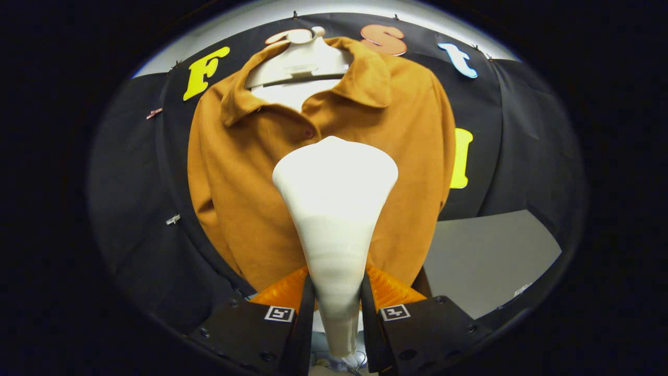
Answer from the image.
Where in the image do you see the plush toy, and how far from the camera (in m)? I can't tell, because I don't see any plush toy.
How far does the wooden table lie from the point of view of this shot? I don't see a wooden table.
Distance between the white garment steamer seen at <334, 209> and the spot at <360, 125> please Just about 0.119 m.
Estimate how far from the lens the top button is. 0.168 m or so.
